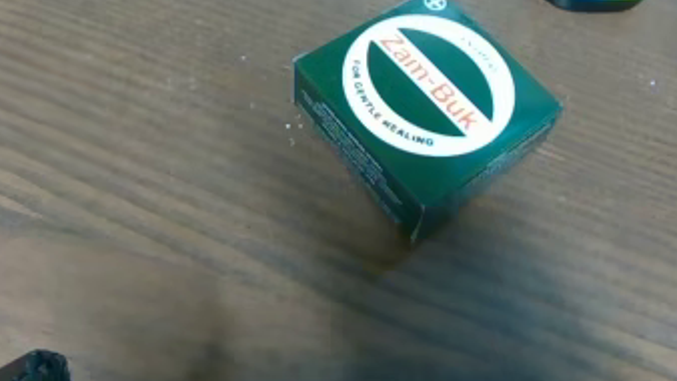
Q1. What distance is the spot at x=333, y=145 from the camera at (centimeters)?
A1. 22.3 centimetres

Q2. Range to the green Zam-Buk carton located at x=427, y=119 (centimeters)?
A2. 20.0 centimetres

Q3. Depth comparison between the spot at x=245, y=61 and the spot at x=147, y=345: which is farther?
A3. the spot at x=245, y=61

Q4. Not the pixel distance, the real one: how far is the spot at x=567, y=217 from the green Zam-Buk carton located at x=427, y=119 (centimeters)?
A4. 6.2 centimetres

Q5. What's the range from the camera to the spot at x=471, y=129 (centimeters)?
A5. 20.0 centimetres

